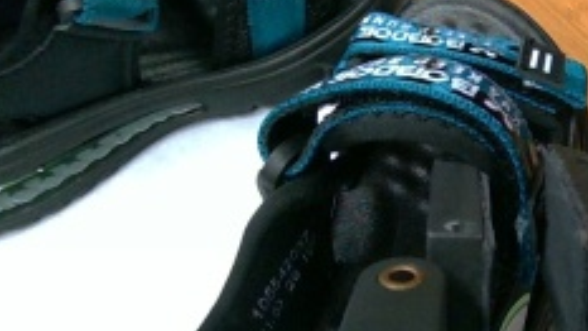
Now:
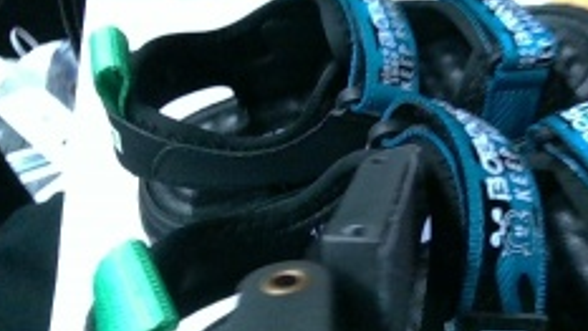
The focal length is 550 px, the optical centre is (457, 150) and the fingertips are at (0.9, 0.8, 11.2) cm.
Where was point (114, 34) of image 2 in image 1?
out of view
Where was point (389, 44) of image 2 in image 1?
out of view
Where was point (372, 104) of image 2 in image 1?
[98, 14]
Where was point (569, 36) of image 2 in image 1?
out of view
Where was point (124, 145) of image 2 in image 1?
out of view
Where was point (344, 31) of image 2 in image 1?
out of view
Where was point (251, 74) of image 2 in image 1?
out of view
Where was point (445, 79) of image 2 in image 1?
out of view
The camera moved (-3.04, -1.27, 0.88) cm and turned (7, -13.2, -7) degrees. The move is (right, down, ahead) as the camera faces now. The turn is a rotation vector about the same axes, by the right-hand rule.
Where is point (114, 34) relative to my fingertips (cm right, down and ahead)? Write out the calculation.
Same point in image 1: out of view, so can't triangulate
Depth by eye ~ 14.6 cm
Right of the camera = (x - centre x) * depth / focal length = (114 - 457) * 14.6 / 550 = -9.1 cm
Down from the camera = (y - centre y) * depth / focal length = (34 - 150) * 14.6 / 550 = -3.1 cm
Offset = (right, down, depth) - fingertips = (-9.1, -3.1, 14.6) - (0.9, 0.8, 11.2) = (-10.0, -3.9, 3.4) cm
Between the fingers? no
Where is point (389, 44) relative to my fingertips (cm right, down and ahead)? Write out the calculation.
Same point in image 1: out of view, so can't triangulate
Depth by eye ~ 15.8 cm
Right of the camera = (x - centre x) * depth / focal length = (389 - 457) * 15.8 / 550 = -2.0 cm
Down from the camera = (y - centre y) * depth / focal length = (44 - 150) * 15.8 / 550 = -3.0 cm
Offset = (right, down, depth) - fingertips = (-2.0, -3.0, 15.8) - (0.9, 0.8, 11.2) = (-2.9, -3.8, 4.6) cm
Between the fingers? no
